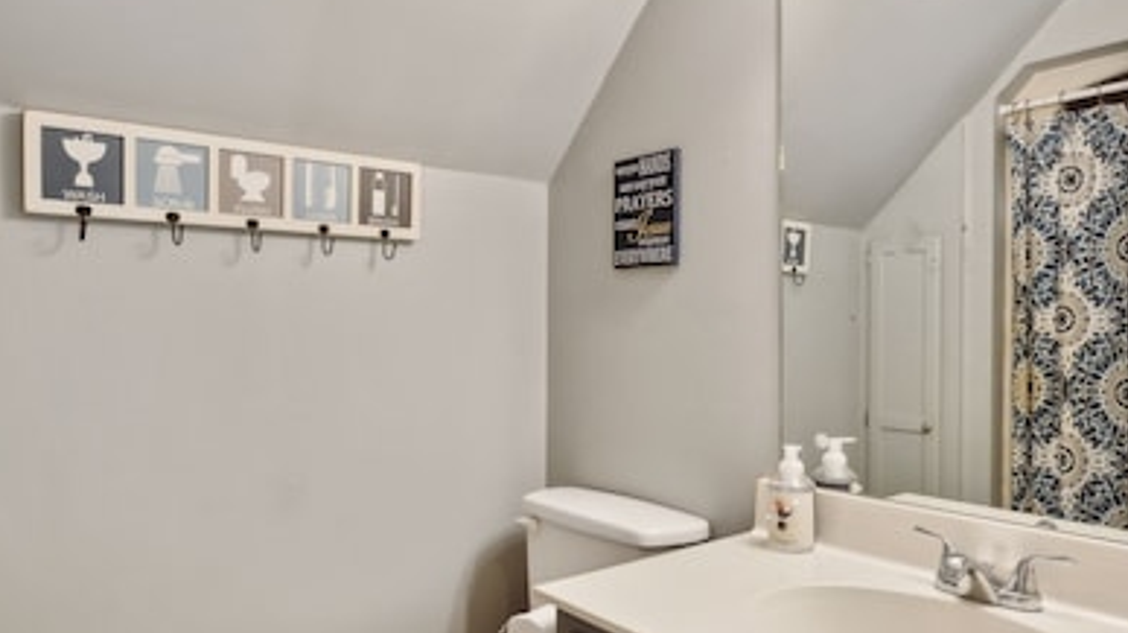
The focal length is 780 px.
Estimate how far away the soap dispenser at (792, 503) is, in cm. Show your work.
Edges: (788, 443), (790, 551)
Physical size ≈ 19.1 cm
Size in pixels = √((790 - 788)² + (551 - 443)²) = 108 px
Distance = focal length · physical size / size in pixels = 780 · 19.1 / 108 = 137.9 cm
